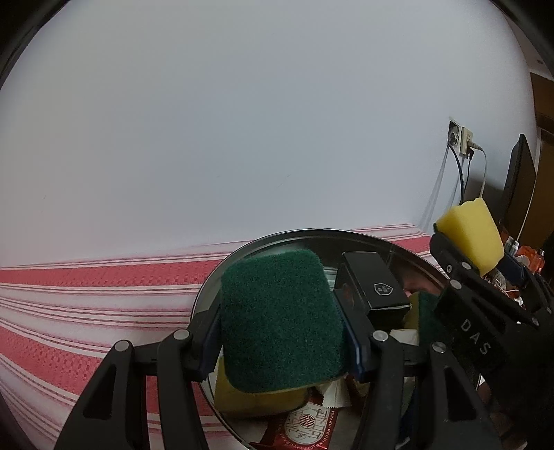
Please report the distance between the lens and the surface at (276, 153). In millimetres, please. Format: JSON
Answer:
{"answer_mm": 312}
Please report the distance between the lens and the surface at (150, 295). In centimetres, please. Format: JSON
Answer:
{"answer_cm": 22.1}
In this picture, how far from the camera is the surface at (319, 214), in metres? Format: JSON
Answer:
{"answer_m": 0.391}
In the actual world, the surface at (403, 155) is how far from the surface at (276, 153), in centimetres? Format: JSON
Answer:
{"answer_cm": 28.4}
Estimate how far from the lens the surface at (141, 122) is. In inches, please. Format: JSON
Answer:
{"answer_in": 8.8}
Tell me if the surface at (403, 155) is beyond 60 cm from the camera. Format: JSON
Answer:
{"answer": false}
